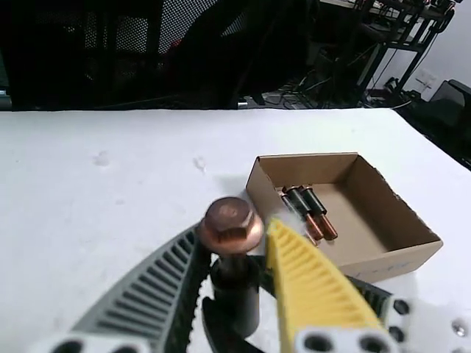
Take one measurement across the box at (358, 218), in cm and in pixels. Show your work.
Real size ≈ 19.7 cm
Edges: (265, 156), (423, 262)
Apparent size = √((423 − 265)² + (262 − 156)²) = 190 px
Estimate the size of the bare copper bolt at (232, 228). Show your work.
Real size ≈ 2.0 cm
Edges: (205, 213), (258, 243)
Apparent size = √((258 − 205)² + (243 − 213)²) = 61 px
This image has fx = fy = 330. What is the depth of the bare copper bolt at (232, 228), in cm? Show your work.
Distance from the camera = focal length × real size / apparent size = 330 × 2.0 / 61 = 10.8 cm
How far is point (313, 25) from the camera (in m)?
0.578
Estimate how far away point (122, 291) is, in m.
0.089
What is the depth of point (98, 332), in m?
0.078
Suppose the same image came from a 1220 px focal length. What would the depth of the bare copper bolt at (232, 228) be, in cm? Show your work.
Distance from the camera = focal length × real size / apparent size = 1220 × 2.0 / 61 = 40.0 cm
